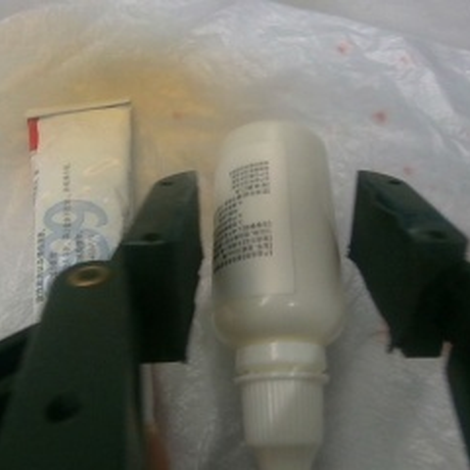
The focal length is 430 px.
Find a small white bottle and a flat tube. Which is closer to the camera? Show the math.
Small white bottle: at (277, 269), depth ≈ 9.1 cm
Flat tube: at (75, 210), depth ≈ 11.4 cm
Comparison: 9.1 < 11.4
Answer: small white bottle
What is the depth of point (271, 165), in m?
0.095
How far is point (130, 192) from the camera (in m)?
0.123
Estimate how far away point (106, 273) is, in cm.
7.6
